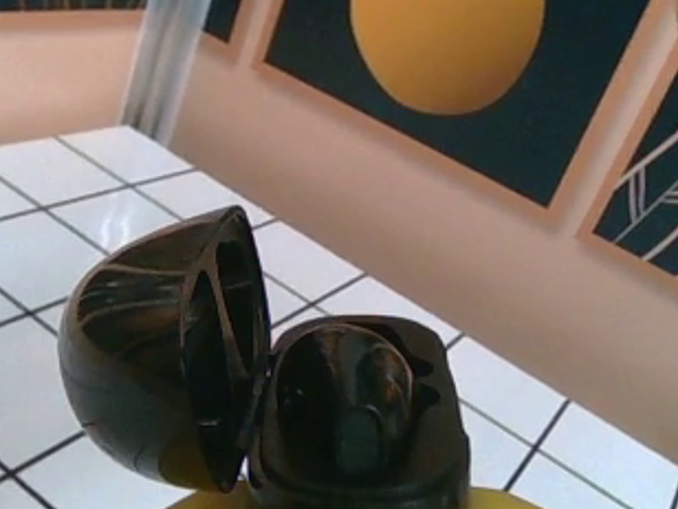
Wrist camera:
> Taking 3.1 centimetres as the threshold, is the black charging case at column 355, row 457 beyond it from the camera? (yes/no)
yes
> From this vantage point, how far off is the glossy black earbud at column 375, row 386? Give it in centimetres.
7.6 centimetres
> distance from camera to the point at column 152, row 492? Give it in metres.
0.466 metres
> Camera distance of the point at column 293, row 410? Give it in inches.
3.1 inches
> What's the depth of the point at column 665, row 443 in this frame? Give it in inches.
29.3 inches
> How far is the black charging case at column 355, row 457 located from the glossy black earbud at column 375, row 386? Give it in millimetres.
6 millimetres
